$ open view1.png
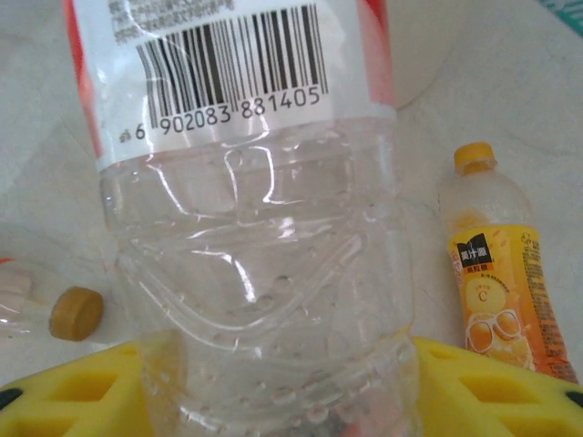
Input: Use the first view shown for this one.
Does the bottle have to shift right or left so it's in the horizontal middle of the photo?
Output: left
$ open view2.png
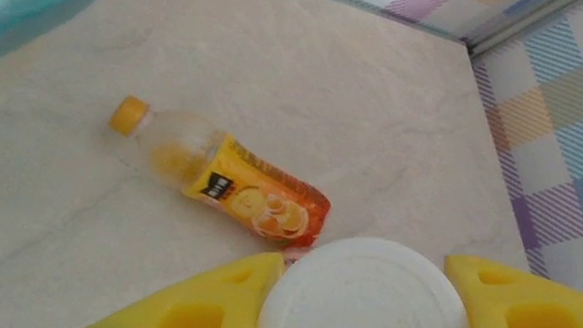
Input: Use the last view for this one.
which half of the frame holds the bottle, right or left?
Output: left
